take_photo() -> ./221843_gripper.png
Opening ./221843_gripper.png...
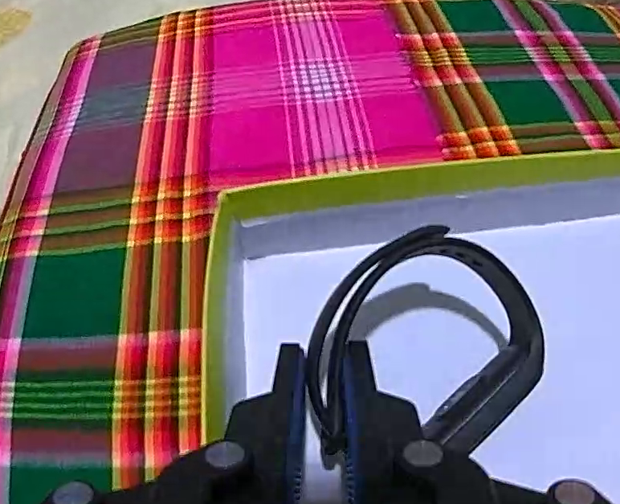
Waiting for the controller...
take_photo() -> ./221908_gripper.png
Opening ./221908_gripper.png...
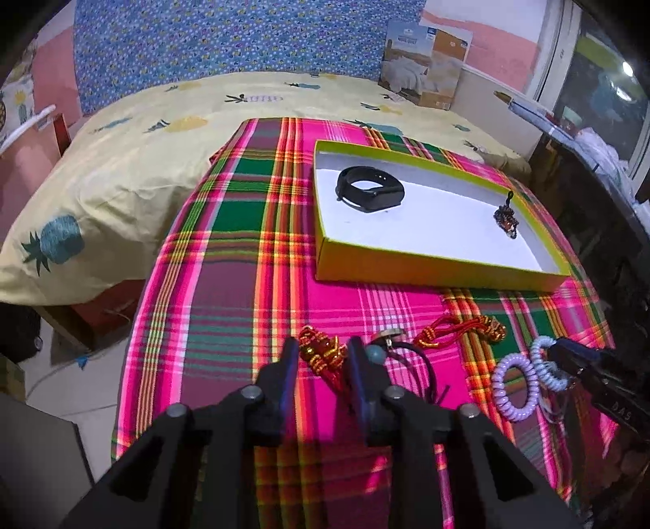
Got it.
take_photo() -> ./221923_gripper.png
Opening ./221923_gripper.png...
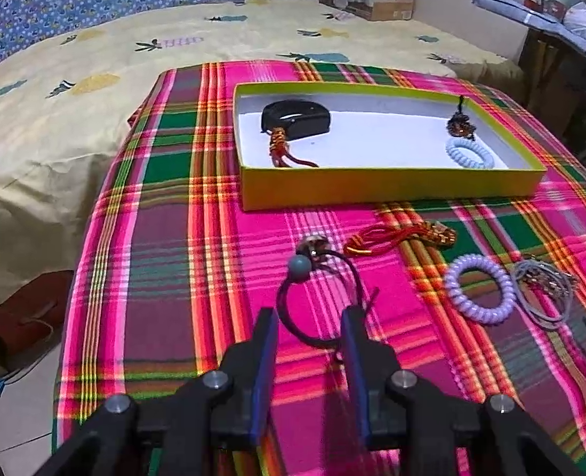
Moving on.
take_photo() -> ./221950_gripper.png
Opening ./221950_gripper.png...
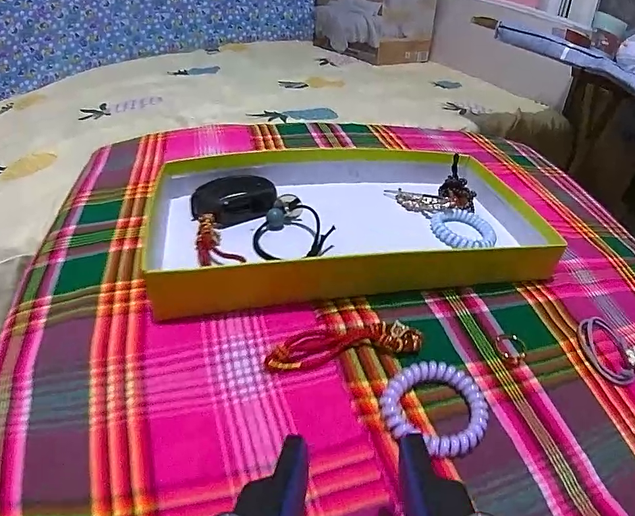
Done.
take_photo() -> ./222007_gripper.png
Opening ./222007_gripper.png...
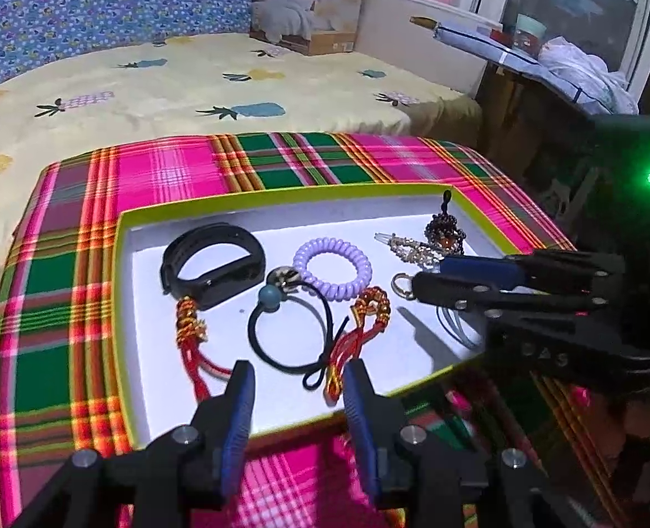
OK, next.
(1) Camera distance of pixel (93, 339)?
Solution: 15.2 cm
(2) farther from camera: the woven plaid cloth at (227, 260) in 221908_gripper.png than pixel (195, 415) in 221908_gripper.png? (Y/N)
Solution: Y
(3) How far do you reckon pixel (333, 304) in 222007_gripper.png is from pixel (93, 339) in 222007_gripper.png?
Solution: 14.3 cm
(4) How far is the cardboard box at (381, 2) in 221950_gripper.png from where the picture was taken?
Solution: 123.2 cm
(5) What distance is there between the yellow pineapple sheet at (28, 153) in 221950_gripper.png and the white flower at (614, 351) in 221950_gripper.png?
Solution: 90.0 cm
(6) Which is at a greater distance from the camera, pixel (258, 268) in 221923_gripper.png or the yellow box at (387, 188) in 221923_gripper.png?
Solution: the yellow box at (387, 188) in 221923_gripper.png
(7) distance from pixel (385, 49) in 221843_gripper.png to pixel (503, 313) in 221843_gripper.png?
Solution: 14.5 cm
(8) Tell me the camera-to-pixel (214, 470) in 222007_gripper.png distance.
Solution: 6.4 cm
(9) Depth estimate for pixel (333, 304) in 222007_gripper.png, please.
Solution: 20.8 cm
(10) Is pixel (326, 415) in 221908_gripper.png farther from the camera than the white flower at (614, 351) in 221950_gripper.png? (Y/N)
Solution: N
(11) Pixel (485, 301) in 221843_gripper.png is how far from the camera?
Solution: 15.0 cm
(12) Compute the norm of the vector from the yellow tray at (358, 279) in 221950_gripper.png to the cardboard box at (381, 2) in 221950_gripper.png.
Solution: 139.1 cm
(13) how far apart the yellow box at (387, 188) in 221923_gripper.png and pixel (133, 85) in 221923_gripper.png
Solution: 55.3 cm
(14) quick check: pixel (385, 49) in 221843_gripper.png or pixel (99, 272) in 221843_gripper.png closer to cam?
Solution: pixel (99, 272) in 221843_gripper.png
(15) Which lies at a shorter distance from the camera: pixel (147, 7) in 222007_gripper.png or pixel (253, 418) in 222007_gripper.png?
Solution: pixel (253, 418) in 222007_gripper.png
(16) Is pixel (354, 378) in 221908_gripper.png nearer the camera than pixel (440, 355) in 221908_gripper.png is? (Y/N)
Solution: Y
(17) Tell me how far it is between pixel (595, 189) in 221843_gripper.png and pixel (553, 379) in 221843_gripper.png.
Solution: 7.0 cm
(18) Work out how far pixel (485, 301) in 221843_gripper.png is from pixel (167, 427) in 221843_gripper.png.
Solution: 10.5 cm
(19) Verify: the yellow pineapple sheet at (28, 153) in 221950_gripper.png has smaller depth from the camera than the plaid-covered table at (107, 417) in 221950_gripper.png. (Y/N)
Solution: N
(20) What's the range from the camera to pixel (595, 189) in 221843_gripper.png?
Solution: 15.5 cm
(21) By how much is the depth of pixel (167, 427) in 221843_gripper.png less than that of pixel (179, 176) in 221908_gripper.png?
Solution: 20.1 cm
